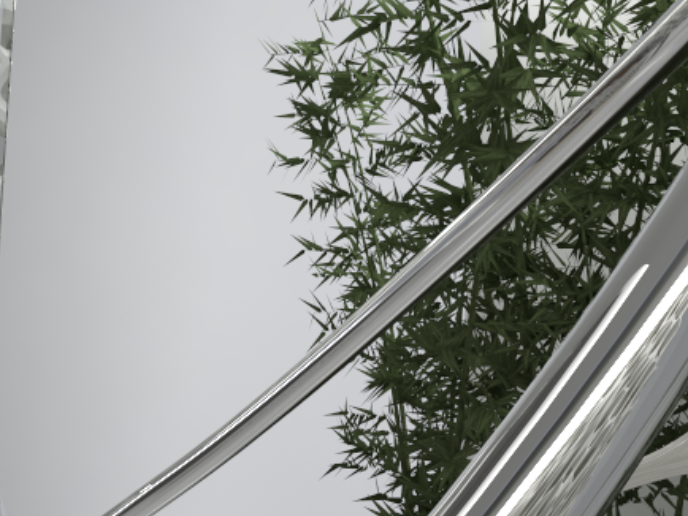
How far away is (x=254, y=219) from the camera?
9251mm

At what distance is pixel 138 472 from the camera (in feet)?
28.8

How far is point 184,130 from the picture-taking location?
9.03m

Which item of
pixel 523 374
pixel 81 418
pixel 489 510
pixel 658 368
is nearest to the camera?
pixel 489 510

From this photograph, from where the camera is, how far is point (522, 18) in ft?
12.0

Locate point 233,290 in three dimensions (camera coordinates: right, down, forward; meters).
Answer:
(-0.72, 0.21, 9.16)

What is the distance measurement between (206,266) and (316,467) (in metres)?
1.56

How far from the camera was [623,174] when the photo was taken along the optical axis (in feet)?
13.8

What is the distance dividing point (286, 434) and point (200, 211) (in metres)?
1.59

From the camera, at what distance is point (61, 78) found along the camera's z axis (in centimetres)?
864

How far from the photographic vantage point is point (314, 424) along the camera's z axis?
30.9 ft

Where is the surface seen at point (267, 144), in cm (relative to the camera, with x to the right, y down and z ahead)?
(-51, -75, 932)

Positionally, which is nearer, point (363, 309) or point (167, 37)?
point (363, 309)

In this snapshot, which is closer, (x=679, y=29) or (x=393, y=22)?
(x=679, y=29)

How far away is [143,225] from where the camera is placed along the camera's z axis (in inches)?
349

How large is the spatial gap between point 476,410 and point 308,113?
1.68 m

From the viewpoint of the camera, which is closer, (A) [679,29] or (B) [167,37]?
(A) [679,29]

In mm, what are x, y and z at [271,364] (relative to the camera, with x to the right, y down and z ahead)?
(-477, 708, 9281)

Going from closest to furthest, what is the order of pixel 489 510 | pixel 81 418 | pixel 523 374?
pixel 489 510
pixel 523 374
pixel 81 418

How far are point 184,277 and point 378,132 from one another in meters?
1.75

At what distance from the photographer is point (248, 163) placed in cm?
925

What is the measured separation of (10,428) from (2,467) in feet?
0.81

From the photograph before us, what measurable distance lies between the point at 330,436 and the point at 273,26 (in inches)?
109
